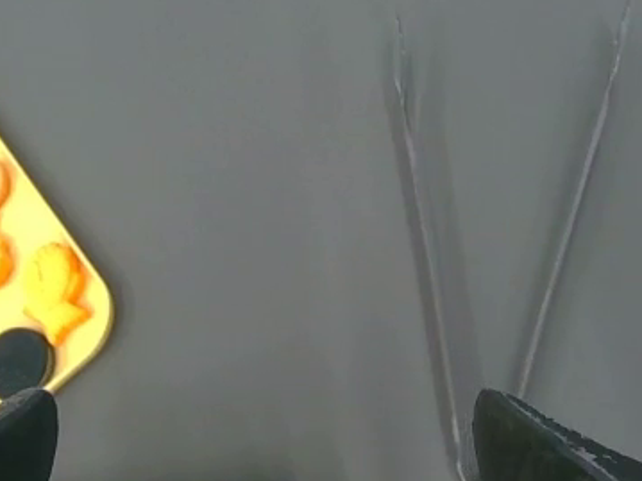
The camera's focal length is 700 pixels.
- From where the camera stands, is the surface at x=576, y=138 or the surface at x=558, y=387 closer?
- The closer one is the surface at x=558, y=387.
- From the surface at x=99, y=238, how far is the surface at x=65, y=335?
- Approximately 6.7cm.
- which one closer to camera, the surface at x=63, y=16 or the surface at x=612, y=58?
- I'd say the surface at x=612, y=58.
